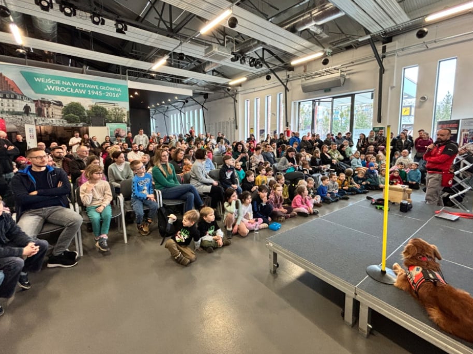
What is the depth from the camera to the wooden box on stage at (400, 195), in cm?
304.1
